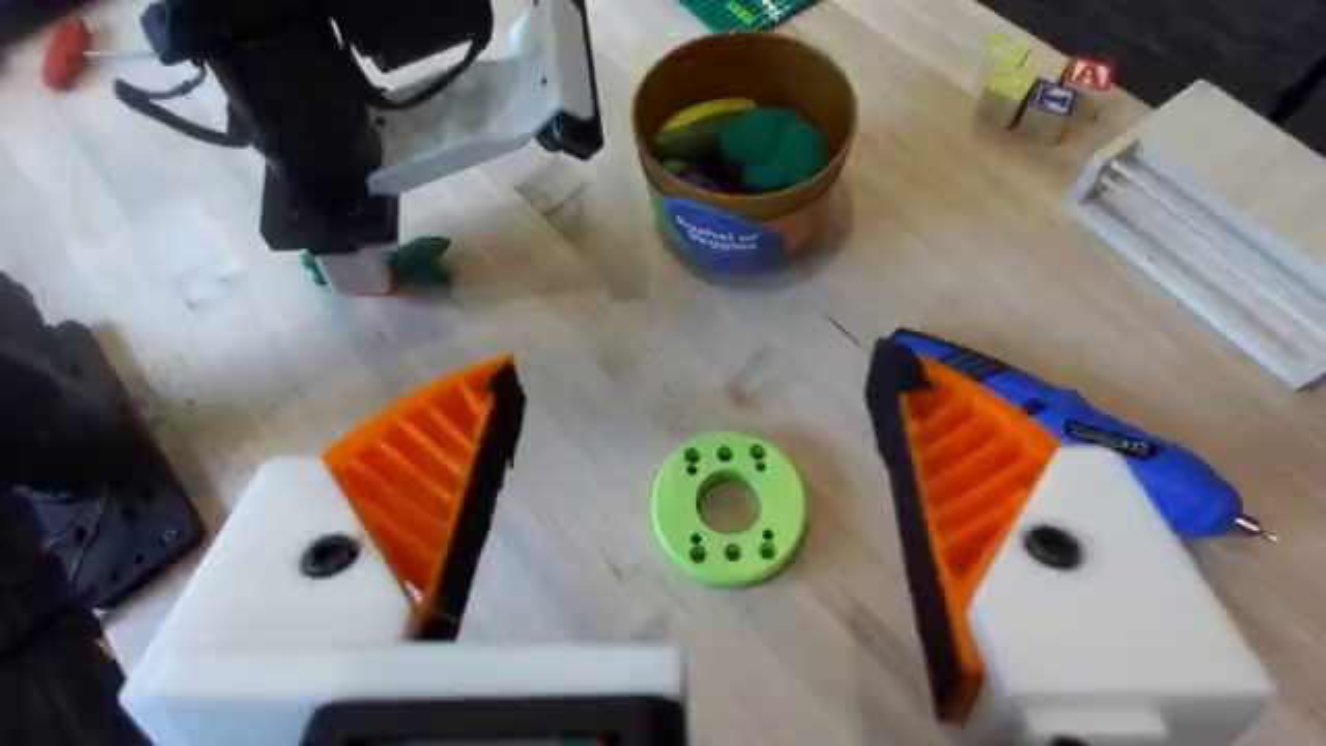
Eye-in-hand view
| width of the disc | 3.4 inches |
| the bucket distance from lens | 18.1 inches |
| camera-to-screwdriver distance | 16.0 inches |
